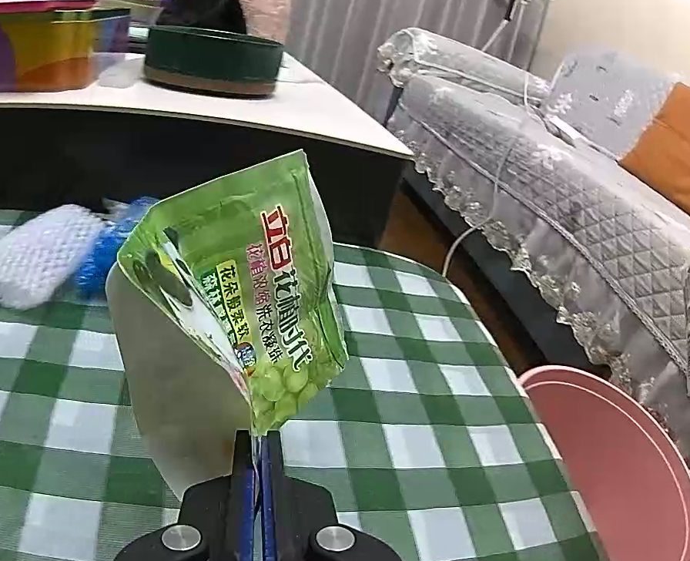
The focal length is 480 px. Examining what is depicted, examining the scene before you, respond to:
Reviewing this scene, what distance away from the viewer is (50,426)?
188 mm

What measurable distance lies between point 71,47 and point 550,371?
0.531 m

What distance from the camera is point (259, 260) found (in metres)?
0.159

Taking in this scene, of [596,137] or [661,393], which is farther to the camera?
[596,137]

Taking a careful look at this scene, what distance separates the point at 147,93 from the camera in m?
0.375

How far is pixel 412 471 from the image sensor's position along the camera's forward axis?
23.9cm

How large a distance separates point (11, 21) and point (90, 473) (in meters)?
0.362

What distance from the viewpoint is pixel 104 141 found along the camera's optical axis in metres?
0.330

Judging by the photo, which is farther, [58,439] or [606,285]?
[606,285]

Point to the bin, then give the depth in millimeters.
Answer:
(613, 479), 440 millimeters

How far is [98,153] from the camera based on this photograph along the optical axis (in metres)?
0.334

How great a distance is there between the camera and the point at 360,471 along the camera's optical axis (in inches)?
9.01

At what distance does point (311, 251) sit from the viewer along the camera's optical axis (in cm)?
17.8

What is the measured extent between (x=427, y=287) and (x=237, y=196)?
291mm

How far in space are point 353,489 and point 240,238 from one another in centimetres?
14.0

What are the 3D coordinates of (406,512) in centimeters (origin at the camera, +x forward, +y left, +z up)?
(21.5, -3.4, -11.3)

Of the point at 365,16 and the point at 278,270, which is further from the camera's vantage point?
the point at 365,16

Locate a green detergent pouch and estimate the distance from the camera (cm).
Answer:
[250,293], 16.0 cm

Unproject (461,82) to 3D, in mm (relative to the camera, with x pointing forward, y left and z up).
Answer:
(1702, -475, 765)
